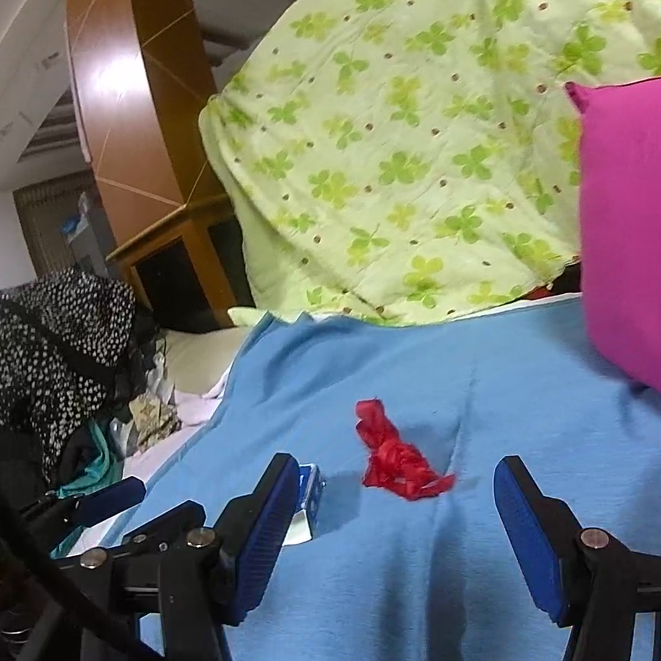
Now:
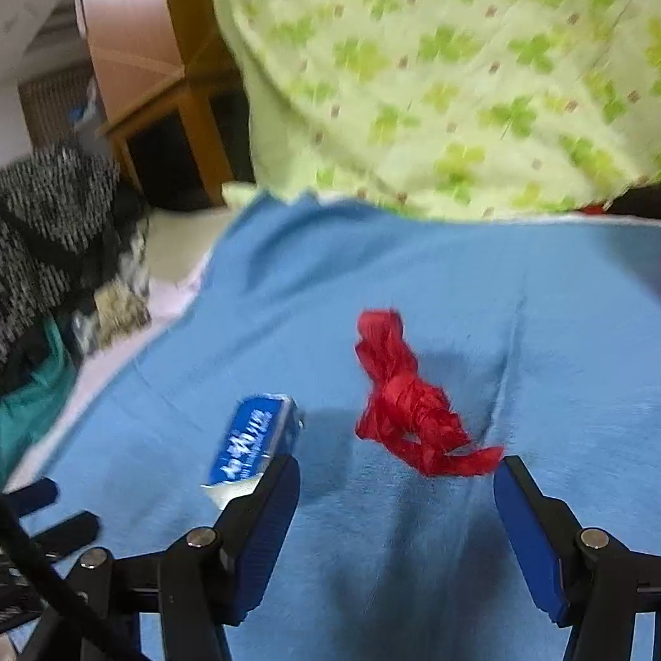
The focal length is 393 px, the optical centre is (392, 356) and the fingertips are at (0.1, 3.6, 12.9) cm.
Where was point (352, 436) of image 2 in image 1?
[361, 486]
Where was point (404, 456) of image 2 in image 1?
[395, 491]
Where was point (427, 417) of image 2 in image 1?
[407, 463]
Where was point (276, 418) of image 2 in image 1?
[307, 480]
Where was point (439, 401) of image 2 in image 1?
[413, 453]
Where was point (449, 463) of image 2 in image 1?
[425, 492]
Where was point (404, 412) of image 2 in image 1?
[392, 464]
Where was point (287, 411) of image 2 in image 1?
[314, 474]
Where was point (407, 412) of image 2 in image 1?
[394, 463]
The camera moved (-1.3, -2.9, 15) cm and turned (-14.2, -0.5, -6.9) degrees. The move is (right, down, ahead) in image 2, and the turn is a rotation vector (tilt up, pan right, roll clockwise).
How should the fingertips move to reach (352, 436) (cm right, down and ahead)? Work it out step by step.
Match in image 1: (361, 486)
Lens distortion: too large to triangulate
Depth by eye ≈ 30.1 cm
Right of the camera ≈ -3.1 cm
Down from the camera ≈ 6.3 cm
From the fingertips = (right, down, depth) − fingertips = (-3.1, 6.3, 30.1) − (0.1, 3.6, 12.9) = (-3.2, 2.7, 17.2) cm
Between the fingers? no
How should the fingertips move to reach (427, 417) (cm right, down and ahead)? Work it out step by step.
Match in image 1: (407, 463)
Lens distortion: too large to triangulate
Depth by eye ≈ 26.0 cm
Right of the camera = (x − centre x) × depth ÷ focal length = (427 − 392) × 26.0 ÷ 393 = 2.3 cm
Down from the camera = (y − centre y) × depth ÷ focal length = (417 − 356) × 26.0 ÷ 393 = 4.0 cm
From the fingertips = (right, down, depth) − fingertips = (2.3, 4.0, 26.0) − (0.1, 3.6, 12.9) = (2.2, 0.4, 13.1) cm
Between the fingers? no
